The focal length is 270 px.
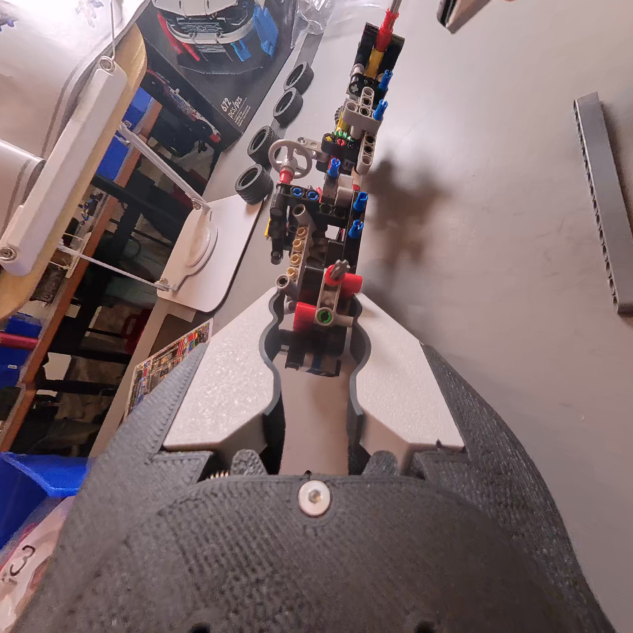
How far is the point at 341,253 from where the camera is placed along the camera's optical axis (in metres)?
0.13

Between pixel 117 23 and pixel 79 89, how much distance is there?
0.08m

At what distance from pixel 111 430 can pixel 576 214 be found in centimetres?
54.3

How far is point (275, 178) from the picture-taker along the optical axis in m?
0.33

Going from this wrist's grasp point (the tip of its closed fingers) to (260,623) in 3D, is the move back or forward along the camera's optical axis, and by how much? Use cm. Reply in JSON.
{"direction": "back", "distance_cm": 11.6}

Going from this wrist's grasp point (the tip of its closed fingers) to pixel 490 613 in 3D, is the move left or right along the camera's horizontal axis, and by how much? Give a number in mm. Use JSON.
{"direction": "right", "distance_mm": 25}

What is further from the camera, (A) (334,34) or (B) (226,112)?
(B) (226,112)

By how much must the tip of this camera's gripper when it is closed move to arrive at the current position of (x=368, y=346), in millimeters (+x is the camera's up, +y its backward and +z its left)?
(-25, 58, -18)

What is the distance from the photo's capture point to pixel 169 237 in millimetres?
1858

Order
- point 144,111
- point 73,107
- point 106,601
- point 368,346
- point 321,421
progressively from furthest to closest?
point 144,111 > point 73,107 > point 321,421 > point 368,346 > point 106,601

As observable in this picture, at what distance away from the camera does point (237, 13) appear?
1.201 ft

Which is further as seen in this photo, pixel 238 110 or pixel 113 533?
pixel 238 110

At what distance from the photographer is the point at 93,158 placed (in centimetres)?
25.3

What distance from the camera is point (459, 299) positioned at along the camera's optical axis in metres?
0.15

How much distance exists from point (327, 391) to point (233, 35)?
1.649ft

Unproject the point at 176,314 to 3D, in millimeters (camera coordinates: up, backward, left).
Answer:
(3, -377, 199)

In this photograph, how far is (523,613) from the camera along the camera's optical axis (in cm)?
3.8

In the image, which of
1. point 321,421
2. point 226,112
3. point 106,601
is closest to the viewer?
point 106,601

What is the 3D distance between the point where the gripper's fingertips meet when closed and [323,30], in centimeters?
43.3

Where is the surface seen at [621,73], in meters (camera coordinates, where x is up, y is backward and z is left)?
(0.124, -0.136, -0.156)

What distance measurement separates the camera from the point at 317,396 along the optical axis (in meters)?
0.19

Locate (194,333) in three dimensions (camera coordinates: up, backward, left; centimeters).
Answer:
(-2.1, -32.7, 15.1)

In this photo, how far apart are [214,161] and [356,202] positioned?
8.613ft

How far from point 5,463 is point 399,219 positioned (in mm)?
500

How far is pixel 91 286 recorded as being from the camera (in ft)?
4.39

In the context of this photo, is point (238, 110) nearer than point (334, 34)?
No

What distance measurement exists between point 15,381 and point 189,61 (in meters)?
1.63
